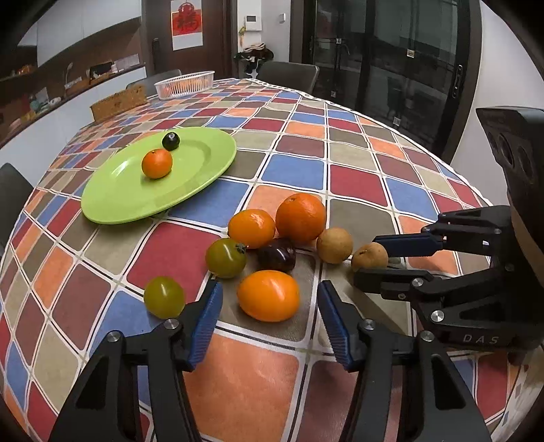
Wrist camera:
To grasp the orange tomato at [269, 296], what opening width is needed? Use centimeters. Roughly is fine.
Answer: 4
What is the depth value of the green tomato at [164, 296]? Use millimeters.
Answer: 112
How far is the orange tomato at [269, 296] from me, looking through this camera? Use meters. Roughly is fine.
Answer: 0.11
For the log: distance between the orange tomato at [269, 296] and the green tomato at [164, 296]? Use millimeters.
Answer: 64
